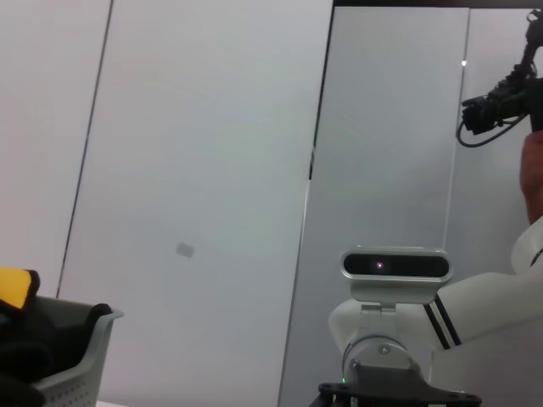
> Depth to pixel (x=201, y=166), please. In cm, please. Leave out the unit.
83.7
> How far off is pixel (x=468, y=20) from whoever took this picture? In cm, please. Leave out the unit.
85.3
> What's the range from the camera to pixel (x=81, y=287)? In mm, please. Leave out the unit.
816
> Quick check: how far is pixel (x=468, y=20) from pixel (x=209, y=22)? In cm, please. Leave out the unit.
42.5
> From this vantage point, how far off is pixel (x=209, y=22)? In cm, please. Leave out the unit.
86.1
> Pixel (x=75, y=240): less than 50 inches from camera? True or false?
True.
